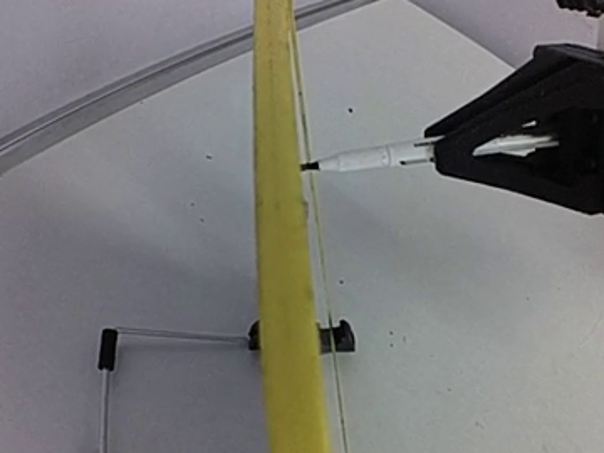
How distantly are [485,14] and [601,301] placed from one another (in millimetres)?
483

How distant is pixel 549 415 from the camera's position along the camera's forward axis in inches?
15.88

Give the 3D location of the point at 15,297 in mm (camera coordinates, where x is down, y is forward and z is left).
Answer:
(48, 377, 208)

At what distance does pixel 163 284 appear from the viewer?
41.1 cm

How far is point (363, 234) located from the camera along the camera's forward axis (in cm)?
48.3

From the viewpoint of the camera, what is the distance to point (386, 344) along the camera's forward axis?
0.42 m

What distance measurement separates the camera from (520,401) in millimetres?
406

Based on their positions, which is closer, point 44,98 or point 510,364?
point 510,364

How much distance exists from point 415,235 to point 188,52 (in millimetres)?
337

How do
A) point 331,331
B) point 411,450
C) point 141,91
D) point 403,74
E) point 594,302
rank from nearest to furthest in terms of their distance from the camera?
point 411,450 < point 331,331 < point 594,302 < point 141,91 < point 403,74

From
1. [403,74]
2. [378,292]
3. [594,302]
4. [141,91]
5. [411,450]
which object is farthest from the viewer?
[403,74]

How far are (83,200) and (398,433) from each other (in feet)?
1.00

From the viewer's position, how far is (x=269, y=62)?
0.09 meters

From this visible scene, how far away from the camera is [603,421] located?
0.41m

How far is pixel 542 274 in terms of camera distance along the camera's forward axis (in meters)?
0.50

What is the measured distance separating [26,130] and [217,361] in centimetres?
29.9

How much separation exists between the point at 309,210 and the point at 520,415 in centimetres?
24.2

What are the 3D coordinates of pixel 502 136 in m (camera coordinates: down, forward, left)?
(-0.040, 0.236, -0.087)

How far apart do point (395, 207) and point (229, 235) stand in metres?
0.16

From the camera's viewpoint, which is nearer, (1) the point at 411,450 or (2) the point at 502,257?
(1) the point at 411,450

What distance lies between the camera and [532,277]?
494mm

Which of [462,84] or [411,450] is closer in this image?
[411,450]

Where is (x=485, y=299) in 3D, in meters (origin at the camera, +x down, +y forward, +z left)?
(0.061, 0.465, -0.156)
